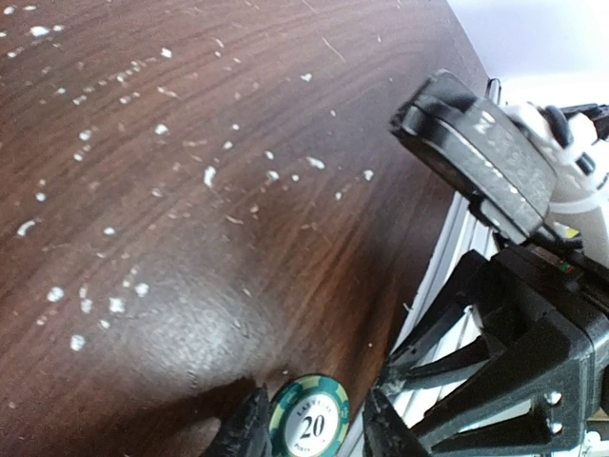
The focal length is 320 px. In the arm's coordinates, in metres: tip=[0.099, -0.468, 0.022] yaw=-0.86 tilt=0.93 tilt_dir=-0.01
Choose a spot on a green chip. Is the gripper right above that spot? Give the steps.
Green chip: pixel (309, 419)
Where the gripper would land: (295, 397)
Offset right in the picture ~ 0.006 m
Offset up in the picture ~ -0.009 m
Picture right, in the arm's axes = (cos(yaw), sin(yaw)) = (cos(-0.86), sin(-0.86)) = (0.652, -0.758)
Picture up, in the arm's axes = (-sin(yaw), cos(yaw)) = (0.758, 0.652)
Move = offset right * picture right + offset up * picture up = 0.006 * (0.652, -0.758) + (-0.009) * (0.758, 0.652) = (-0.003, -0.010) m
New position = tip + move = (0.099, -0.468) + (-0.003, -0.010) = (0.096, -0.478) m
Length of the move = sqrt((-0.003)**2 + (-0.010)**2) = 0.010 m
Lined up (within 0.02 m)? 0.010 < 0.02, so yes
